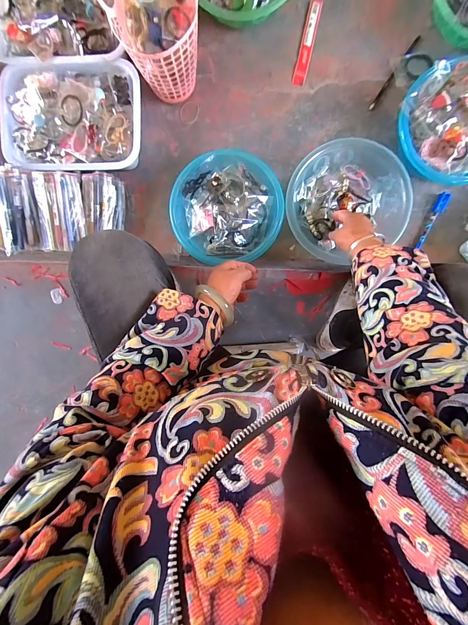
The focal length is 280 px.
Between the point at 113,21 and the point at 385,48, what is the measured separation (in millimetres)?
556

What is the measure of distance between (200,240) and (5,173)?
1.265 ft

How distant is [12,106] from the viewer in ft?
1.904

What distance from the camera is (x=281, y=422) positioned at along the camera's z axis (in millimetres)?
164

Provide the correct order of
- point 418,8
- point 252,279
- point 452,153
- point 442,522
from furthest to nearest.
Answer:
point 418,8 → point 452,153 → point 252,279 → point 442,522

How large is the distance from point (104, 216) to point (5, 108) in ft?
0.940

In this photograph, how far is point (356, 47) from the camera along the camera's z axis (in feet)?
2.065

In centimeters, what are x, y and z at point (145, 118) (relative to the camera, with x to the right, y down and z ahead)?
(-19.6, -43.1, 63.5)

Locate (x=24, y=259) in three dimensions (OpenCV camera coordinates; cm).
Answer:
(-61.6, -15.5, 82.7)

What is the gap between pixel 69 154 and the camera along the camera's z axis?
1.919ft

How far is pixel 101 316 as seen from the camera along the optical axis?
37.9 cm

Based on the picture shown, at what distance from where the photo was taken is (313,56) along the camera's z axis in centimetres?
62.5

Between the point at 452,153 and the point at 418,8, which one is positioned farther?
the point at 418,8

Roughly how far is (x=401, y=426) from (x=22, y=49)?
895 millimetres

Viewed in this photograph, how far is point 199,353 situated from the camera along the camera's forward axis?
37.2cm

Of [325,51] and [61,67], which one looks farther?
[325,51]

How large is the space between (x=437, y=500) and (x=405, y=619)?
0.176 feet

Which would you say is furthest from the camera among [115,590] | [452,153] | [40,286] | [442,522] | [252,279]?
[40,286]

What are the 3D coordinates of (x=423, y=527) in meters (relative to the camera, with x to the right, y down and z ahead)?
(0.081, 0.092, 0.120)

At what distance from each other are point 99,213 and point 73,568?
60.0 cm

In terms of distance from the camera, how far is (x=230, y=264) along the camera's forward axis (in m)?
0.474

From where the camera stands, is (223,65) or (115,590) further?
(223,65)

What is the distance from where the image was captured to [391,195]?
23.44 inches
